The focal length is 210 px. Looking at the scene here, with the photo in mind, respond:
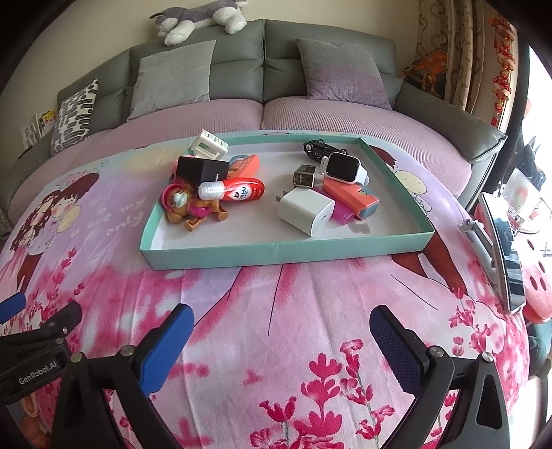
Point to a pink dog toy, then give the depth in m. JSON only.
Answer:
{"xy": [188, 207], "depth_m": 0.209}

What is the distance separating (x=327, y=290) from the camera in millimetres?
171

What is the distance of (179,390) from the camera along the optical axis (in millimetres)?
110

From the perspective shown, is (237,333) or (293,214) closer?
(237,333)

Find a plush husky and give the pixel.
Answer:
(199, 15)

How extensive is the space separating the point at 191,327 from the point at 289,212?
0.141 metres

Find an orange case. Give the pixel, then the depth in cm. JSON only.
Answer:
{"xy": [350, 195], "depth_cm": 22.2}

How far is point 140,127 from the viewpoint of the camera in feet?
1.770

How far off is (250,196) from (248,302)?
0.121 m

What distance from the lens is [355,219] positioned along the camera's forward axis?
226mm

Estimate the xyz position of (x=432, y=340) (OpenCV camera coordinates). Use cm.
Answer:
(12.9, 8.1, 13.1)

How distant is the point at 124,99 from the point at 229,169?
1168 millimetres

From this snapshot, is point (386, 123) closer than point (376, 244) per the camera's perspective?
No

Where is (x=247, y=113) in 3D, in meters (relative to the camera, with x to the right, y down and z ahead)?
(-0.106, -0.426, 0.593)

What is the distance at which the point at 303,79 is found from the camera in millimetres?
754

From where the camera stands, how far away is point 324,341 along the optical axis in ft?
0.465

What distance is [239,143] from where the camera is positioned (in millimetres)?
318

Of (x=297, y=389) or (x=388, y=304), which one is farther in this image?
(x=388, y=304)

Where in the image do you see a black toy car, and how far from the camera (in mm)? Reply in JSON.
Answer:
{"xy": [323, 146], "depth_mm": 292}

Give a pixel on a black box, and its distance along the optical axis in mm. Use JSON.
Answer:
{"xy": [201, 169], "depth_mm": 200}

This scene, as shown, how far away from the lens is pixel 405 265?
188 millimetres

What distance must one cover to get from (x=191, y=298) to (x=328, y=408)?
0.136m

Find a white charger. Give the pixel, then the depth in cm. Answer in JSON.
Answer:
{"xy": [305, 211], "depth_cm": 19.4}
